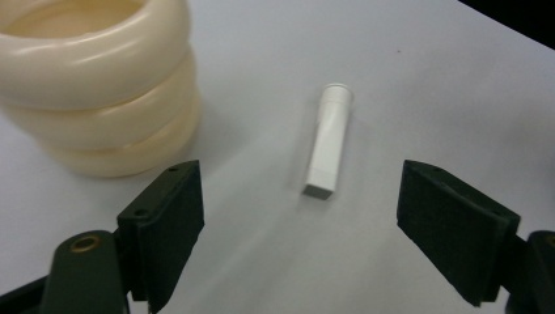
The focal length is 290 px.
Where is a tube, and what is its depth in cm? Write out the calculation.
Location: (327, 139)
Opposite edges: (315, 138), (343, 144)
Span in pixels = √((343 − 315)² + (144 − 138)²) = 29 px
Actual span ≈ 2.2 cm
Depth = focal length × actual span / span in pixels = 290 × 2.2 / 29 = 22.0 cm
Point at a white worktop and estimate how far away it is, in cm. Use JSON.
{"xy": [424, 79], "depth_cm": 28.7}
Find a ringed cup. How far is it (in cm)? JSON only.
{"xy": [98, 81], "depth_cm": 11.7}
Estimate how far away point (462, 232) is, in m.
0.073
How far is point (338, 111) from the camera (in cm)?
22.2
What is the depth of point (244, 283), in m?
0.171
